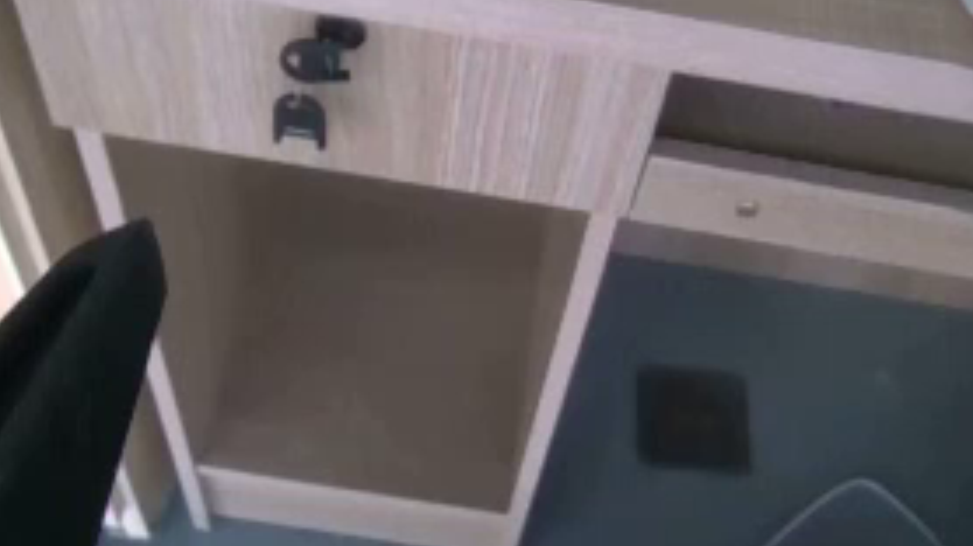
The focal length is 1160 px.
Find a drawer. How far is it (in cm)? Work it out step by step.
Location: (470, 117)
Opposite edges: (28, 44), (647, 143)
Size in pixels = sqrt((647 - 28)^2 + (143 - 44)^2) = 627 px
True size: about 28.6 cm
Depth = focal length * true size / size in pixels = 1160 * 28.6 / 627 = 52.9 cm
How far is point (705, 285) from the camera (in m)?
1.23
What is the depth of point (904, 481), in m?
1.12
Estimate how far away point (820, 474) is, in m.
1.12
